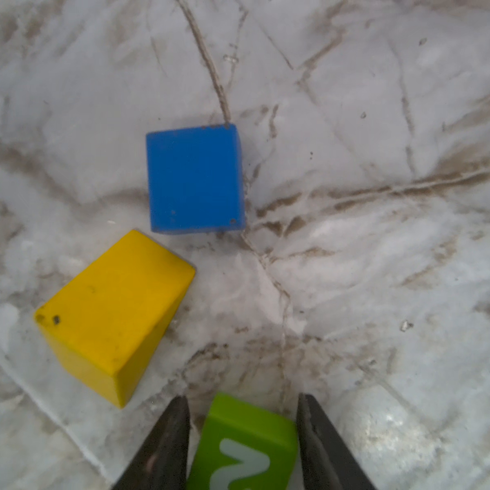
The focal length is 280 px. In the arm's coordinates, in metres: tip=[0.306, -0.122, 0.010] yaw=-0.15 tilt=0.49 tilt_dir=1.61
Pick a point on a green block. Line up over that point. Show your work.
Green block: at (241, 441)
Spot straight below the gripper: (244, 418)
Offset right in the picture ~ 0.000 m
Offset up in the picture ~ -0.002 m
Picture right, in the arm's axes = (cos(yaw), sin(yaw)) = (cos(-0.15), sin(-0.15)) = (0.989, -0.149)
Picture up, in the arm's axes = (-sin(yaw), cos(yaw)) = (0.149, 0.989)
Move = offset right * picture right + offset up * picture up = 0.000 * (0.989, -0.149) + (-0.002) * (0.149, 0.989) = (0.000, -0.002) m
Target = tip + move = (0.306, -0.122) + (0.000, -0.002) = (0.306, -0.124) m
Length of the move = sqrt(0.000**2 + (-0.002)**2) = 0.002 m
Lined up already (within 0.02 m)? 0.002 < 0.02, so yes
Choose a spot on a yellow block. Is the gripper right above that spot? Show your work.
Yellow block: at (114, 313)
Spot straight below the gripper: (244, 418)
Offset right in the picture ~ -0.039 m
Offset up in the picture ~ 0.035 m
Picture right, in the arm's axes = (cos(yaw), sin(yaw)) = (cos(-0.15), sin(-0.15)) = (0.989, -0.149)
Picture up, in the arm's axes = (-sin(yaw), cos(yaw)) = (0.149, 0.989)
Move = offset right * picture right + offset up * picture up = -0.039 * (0.989, -0.149) + 0.035 * (0.149, 0.989) = (-0.033, 0.040) m
Target = tip + move = (0.306, -0.122) + (-0.033, 0.040) = (0.273, -0.082) m
Length of the move = sqrt((-0.033)**2 + 0.040**2) = 0.052 m
Lined up (within 0.02 m)? 0.052 >= 0.02, so no
